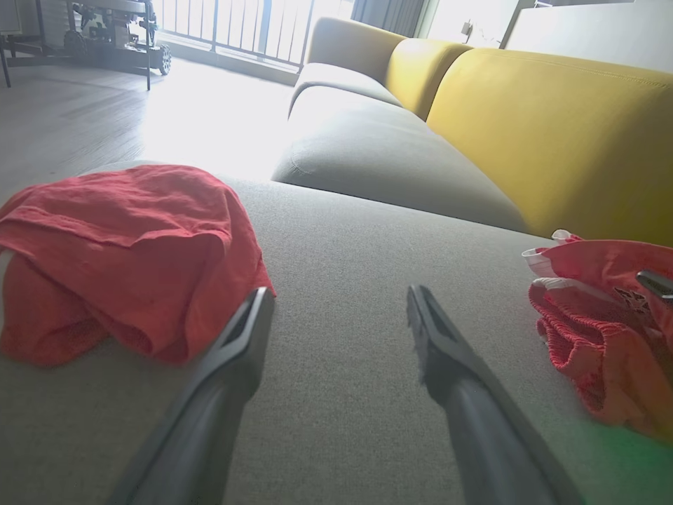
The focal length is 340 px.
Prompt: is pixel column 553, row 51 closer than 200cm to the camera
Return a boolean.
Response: True

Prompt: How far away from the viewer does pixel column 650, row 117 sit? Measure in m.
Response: That's 0.611m.

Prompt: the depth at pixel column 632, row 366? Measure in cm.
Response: About 23.4cm from the camera.

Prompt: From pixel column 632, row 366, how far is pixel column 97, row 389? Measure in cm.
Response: My estimate is 35.2cm.

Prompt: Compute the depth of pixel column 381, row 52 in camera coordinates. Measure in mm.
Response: Depth: 2587mm.

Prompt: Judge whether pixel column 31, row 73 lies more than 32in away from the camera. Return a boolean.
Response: True

